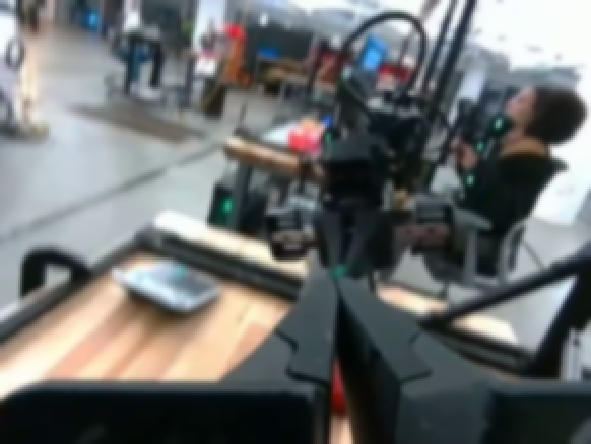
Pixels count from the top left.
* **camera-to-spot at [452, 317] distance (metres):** 0.69
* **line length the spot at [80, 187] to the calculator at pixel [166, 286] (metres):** 2.91
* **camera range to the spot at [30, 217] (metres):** 2.60
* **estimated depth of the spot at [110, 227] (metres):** 2.72
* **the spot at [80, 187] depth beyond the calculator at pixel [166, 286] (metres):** 2.52
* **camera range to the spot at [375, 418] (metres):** 0.07
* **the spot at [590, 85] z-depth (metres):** 4.41
